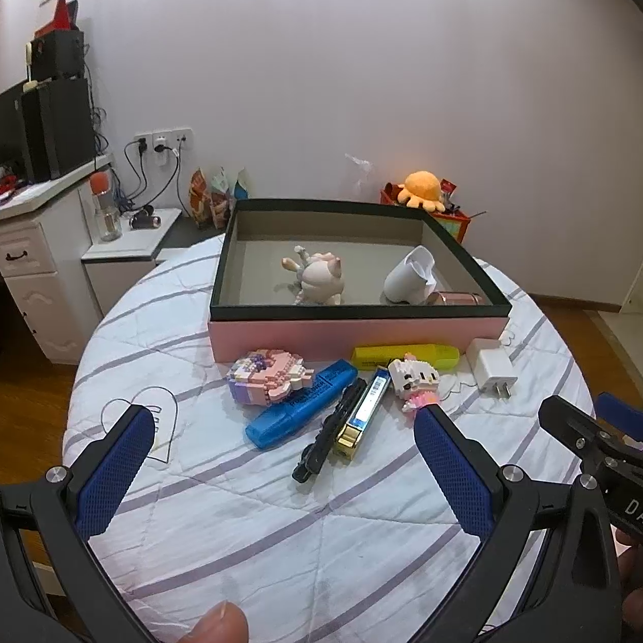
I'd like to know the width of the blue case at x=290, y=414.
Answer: About 0.9 in
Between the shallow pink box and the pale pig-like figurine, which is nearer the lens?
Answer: The shallow pink box
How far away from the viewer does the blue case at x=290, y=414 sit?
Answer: About 8.3 in
